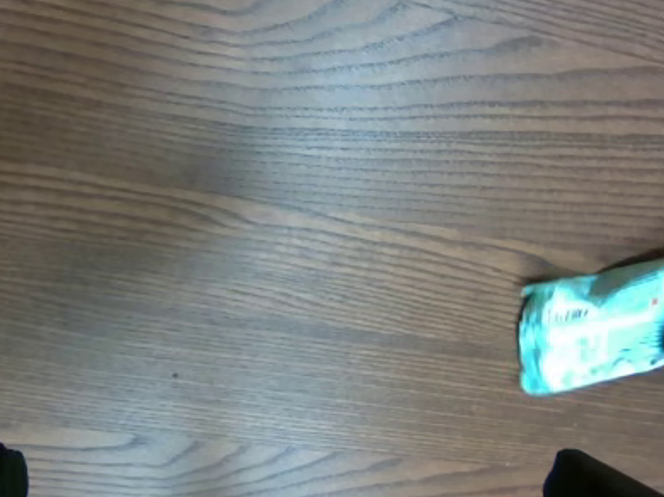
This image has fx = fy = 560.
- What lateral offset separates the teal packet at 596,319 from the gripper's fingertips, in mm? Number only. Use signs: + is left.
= -198
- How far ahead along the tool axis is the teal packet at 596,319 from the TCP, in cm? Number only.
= 22.9
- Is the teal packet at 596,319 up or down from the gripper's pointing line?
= down
